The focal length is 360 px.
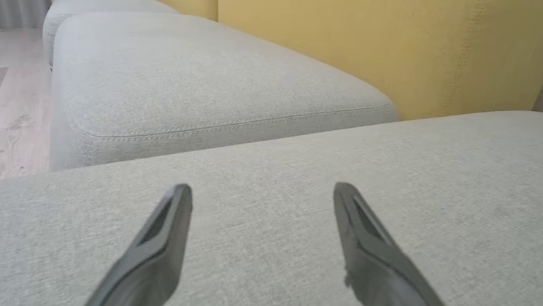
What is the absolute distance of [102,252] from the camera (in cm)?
17.8

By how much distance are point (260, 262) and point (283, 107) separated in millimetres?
378

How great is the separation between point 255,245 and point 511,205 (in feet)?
0.600

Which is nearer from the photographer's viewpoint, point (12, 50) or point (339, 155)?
point (339, 155)

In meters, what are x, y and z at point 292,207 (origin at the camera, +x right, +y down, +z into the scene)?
(0.013, 0.034, 0.225)

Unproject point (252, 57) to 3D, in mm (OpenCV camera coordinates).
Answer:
(-36, -183, 689)

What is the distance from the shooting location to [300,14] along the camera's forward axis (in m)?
0.967

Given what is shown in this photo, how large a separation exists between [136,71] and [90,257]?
45.4 centimetres

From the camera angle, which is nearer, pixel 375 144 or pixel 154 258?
pixel 154 258

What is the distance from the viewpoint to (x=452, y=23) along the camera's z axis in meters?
0.606

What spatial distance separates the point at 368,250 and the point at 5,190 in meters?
0.262

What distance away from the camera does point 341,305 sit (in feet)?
0.512

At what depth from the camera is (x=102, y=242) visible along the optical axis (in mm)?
185

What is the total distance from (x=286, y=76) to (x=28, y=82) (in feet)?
5.087

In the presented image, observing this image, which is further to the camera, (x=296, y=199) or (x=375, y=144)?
(x=375, y=144)

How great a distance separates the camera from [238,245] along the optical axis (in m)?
0.188

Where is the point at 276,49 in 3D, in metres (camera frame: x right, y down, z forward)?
(0.012, -0.238, 0.827)

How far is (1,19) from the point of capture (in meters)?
2.838

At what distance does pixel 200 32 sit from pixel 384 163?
2.599 ft

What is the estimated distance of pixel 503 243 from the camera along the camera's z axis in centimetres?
20.6

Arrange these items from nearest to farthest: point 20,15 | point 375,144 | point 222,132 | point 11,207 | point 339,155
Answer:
point 11,207
point 339,155
point 375,144
point 222,132
point 20,15

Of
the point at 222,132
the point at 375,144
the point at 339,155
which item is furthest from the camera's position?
the point at 222,132

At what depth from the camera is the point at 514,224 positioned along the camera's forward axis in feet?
0.738
